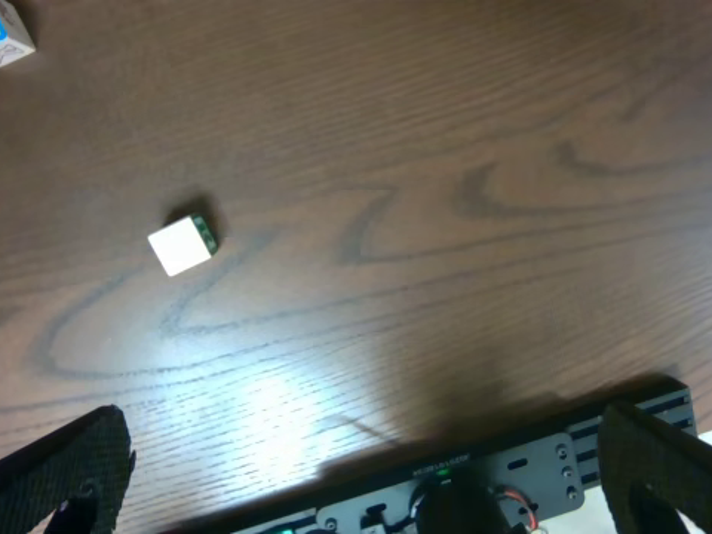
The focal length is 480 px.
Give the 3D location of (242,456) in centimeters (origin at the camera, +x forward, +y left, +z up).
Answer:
(37.0, 8.7, -14.6)

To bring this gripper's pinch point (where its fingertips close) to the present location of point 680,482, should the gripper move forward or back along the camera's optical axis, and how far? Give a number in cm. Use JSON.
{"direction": "back", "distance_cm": 2.5}

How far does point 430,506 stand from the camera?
0.35 meters

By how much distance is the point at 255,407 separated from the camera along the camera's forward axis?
0.36 m

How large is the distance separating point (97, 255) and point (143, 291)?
0.128 ft

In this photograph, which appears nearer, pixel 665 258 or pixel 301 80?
pixel 301 80

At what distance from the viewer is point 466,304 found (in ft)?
1.19

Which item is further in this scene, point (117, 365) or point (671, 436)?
point (117, 365)

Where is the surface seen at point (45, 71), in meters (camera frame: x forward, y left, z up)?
(0.309, 0.202, 0.127)

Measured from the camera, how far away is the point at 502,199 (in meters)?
0.35

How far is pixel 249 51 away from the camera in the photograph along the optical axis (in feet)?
1.04

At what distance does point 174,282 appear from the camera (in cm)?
34.1

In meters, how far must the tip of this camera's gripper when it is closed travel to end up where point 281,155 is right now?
0.27

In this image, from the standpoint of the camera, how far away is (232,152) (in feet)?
1.08

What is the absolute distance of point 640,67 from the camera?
0.34m

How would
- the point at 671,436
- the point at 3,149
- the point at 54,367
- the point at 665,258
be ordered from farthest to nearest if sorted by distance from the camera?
the point at 665,258
the point at 54,367
the point at 3,149
the point at 671,436

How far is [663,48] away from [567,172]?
10.9cm

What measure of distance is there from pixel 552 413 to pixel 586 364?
48 millimetres

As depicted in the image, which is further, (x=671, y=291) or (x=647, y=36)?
(x=671, y=291)

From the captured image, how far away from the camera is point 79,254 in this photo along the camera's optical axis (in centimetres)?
33.2

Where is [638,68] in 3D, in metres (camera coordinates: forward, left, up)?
(0.339, -0.201, 0.141)

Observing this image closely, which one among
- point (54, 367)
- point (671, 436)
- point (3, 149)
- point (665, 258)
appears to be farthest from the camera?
point (665, 258)

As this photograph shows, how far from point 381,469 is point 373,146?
249 mm

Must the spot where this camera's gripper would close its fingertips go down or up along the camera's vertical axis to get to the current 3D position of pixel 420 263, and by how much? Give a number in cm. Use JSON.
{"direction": "up", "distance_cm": 3.7}

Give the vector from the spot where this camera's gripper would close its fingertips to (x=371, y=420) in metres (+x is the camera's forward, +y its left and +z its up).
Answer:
(0.278, -0.012, -0.084)

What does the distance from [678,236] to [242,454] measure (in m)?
0.37

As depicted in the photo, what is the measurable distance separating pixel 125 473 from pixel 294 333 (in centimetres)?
25.9
